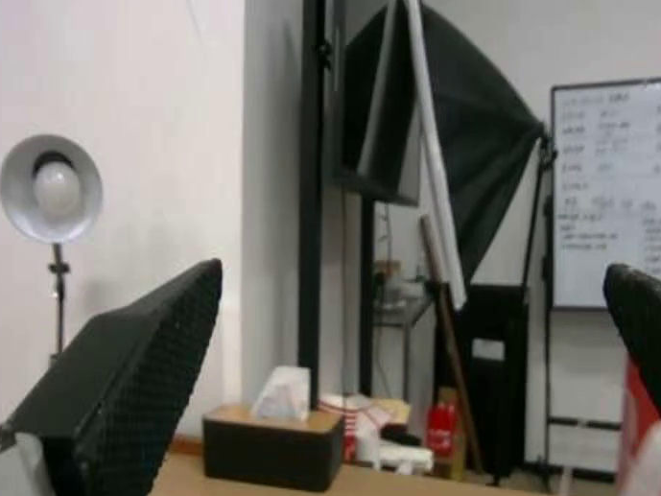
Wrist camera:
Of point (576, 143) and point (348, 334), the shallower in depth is point (348, 334).
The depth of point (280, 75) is 3 ft.
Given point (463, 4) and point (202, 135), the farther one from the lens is point (463, 4).
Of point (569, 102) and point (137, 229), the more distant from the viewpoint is point (569, 102).
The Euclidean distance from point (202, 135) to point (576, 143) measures 7 ft.
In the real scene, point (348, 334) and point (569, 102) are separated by 5 ft, point to point.
